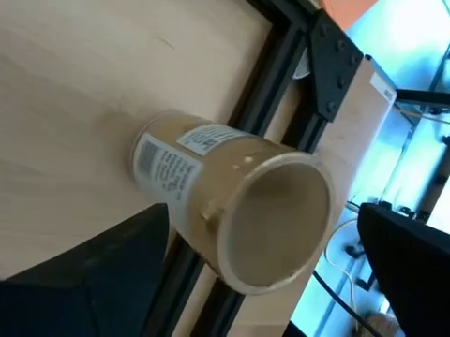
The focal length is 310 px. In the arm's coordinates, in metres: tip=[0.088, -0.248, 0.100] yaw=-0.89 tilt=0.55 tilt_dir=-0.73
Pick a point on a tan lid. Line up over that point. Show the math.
Tan lid: at (228, 211)
Spot straight below the gripper: (165, 159)
Error right in the image ≈ -0.016 m, ignoring height (the point only appears right of the landing spot because of the viewpoint)
Error up in the image ≈ 0.008 m, ignoring height (the point only appears below the landing spot because of the viewpoint)
Image right, in the arm's axes = (cos(yaw), sin(yaw)) = (cos(-0.89), sin(-0.89)) = (0.629, -0.777)
Image up, in the arm's axes = (-sin(yaw), cos(yaw)) = (0.777, 0.629)
Move = error right × image right + error up × image up = -0.016 × (0.629, -0.777) + 0.008 × (0.777, 0.629) = (-0.004, 0.017) m
Target = tip + move = (0.088, -0.248) + (-0.004, 0.017) = (0.084, -0.231) m
Length of the move = √((-0.004)² + 0.017²) = 0.017 m
Lined up before moving (within 0.02 m)? 0.017 < 0.02, so yes
